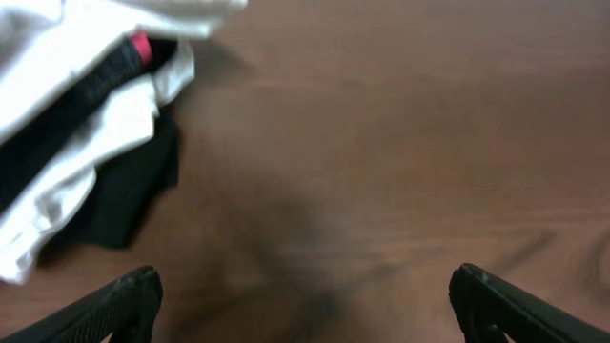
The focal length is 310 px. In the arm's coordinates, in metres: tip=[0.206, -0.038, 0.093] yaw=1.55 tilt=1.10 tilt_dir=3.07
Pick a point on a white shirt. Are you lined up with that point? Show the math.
White shirt: pixel (103, 135)
Spot straight below the gripper: (288, 336)
Gap right in the picture ~ -0.107 m
Gap up in the picture ~ 0.085 m
Picture right, in the arm's axes = (cos(yaw), sin(yaw)) = (cos(1.55), sin(1.55)) = (0.021, 1.000)
Picture up, in the arm's axes = (-sin(yaw), cos(yaw)) = (-1.000, 0.021)
Move = gap right * picture right + gap up * picture up = -0.107 * (0.021, 1.000) + 0.085 * (-1.000, 0.021) = (-0.087, -0.105) m
Target = tip + move = (0.206, -0.038) + (-0.087, -0.105) = (0.119, -0.143) m
Distance to move = sqrt((-0.087)**2 + (-0.105)**2) = 0.136 m
Lined up (within 0.02 m)? 0.136 >= 0.02, so no
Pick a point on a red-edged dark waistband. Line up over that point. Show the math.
Red-edged dark waistband: pixel (140, 48)
Spot straight below the gripper: (288, 336)
Gap right in the picture ~ -0.089 m
Gap up in the picture ~ 0.121 m
Picture right, in the arm's axes = (cos(yaw), sin(yaw)) = (cos(1.55), sin(1.55)) = (0.021, 1.000)
Picture up, in the arm's axes = (-sin(yaw), cos(yaw)) = (-1.000, 0.021)
Move = gap right * picture right + gap up * picture up = -0.089 * (0.021, 1.000) + 0.121 * (-1.000, 0.021) = (-0.123, -0.086) m
Target = tip + move = (0.206, -0.038) + (-0.123, -0.086) = (0.083, -0.124) m
Distance to move = sqrt((-0.123)**2 + (-0.086)**2) = 0.150 m
Lined up before the move (within 0.02 m)? 0.150 >= 0.02, so no
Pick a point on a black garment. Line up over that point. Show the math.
Black garment: pixel (129, 194)
Spot straight below the gripper: (288, 336)
Gap right in the picture ~ -0.104 m
Gap up in the picture ~ 0.073 m
Picture right, in the arm's axes = (cos(yaw), sin(yaw)) = (cos(1.55), sin(1.55)) = (0.021, 1.000)
Picture up, in the arm's axes = (-sin(yaw), cos(yaw)) = (-1.000, 0.021)
Move = gap right * picture right + gap up * picture up = -0.104 * (0.021, 1.000) + 0.073 * (-1.000, 0.021) = (-0.075, -0.102) m
Target = tip + move = (0.206, -0.038) + (-0.075, -0.102) = (0.131, -0.140) m
Distance to move = sqrt((-0.075)**2 + (-0.102)**2) = 0.127 m
Lined up before the move (within 0.02 m)? 0.127 >= 0.02, so no
